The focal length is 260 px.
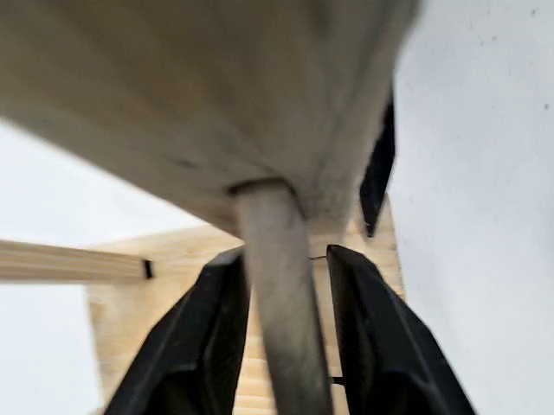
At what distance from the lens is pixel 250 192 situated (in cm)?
6.3

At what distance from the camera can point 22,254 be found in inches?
5.16

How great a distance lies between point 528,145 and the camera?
0.167m

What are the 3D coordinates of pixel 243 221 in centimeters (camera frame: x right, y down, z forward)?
(-1.0, -0.1, 6.6)

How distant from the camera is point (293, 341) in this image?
0.064 meters

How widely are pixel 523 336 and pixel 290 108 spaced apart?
0.214m

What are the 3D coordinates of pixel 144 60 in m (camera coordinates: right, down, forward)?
(-0.018, -0.021, 0.033)

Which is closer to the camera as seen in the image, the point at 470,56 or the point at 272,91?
the point at 272,91

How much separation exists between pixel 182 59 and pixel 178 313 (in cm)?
5.1

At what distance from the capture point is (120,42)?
31 mm

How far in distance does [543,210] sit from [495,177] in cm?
3.4

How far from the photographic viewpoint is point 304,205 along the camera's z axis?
76mm

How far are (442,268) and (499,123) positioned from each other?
0.337ft

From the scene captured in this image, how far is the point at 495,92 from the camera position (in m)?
0.173

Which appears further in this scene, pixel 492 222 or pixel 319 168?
pixel 492 222

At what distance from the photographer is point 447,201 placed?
0.178 m

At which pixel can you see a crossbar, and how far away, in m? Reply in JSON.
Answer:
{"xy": [279, 328], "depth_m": 0.065}

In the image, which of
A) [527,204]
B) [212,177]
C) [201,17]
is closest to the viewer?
[201,17]
